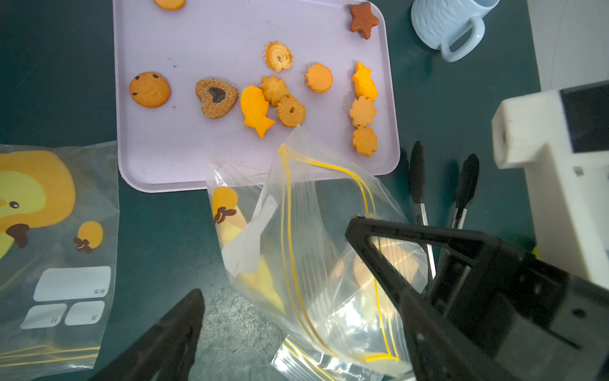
To be horizontally centred in the wrist-camera photo, does the chip round need to move right or left? Answer: right
Is the chip round too wide for the fingers, given they open to 0.02 m? Reply YES or NO. Answer: YES
Which horizontal direction in the frame leads the chip round to the brown star? Answer: right
To bring the chip round to the cookies, should the robot move it toward the left or the right side of the image? Answer: right
I need the lilac tray at (197,49) at the brown star. Do I move it left or right in the picture? Answer: right
The brown star doesn't move. Which way, right or left, does the sugared heart need to travel in the image to reach it? Answer: right
